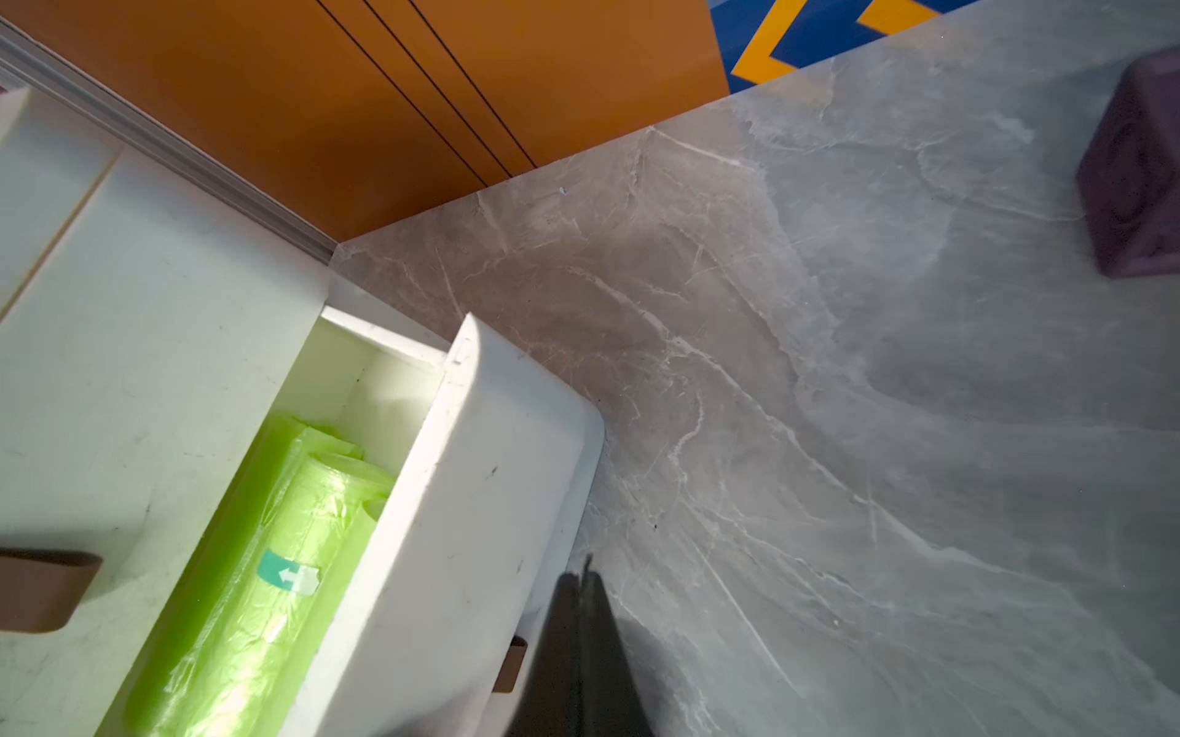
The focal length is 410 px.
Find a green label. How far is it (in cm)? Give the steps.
Pixel: (292, 577)
Endpoints: (260, 563), (318, 586)
Span in the image = sqrt((318 - 260)**2 + (586 - 563)**2) = 62 px
Actual span ~ 3.2 cm
Distance from the camera = focal length * actual span / span in the image = 410 * 3.2 / 62 = 21.2 cm
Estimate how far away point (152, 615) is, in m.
0.178
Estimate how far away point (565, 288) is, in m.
0.338
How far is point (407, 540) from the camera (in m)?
0.120
